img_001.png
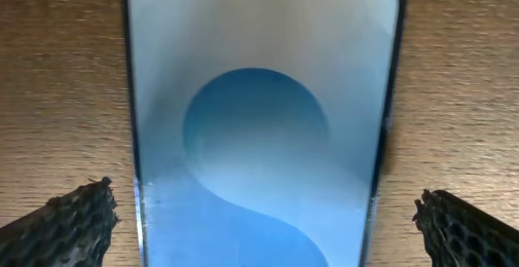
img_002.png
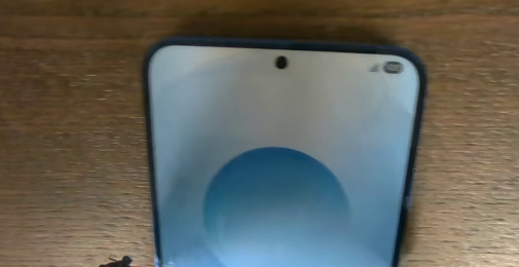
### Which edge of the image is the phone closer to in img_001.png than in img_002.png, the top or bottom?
top

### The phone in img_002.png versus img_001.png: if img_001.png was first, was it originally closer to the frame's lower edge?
no

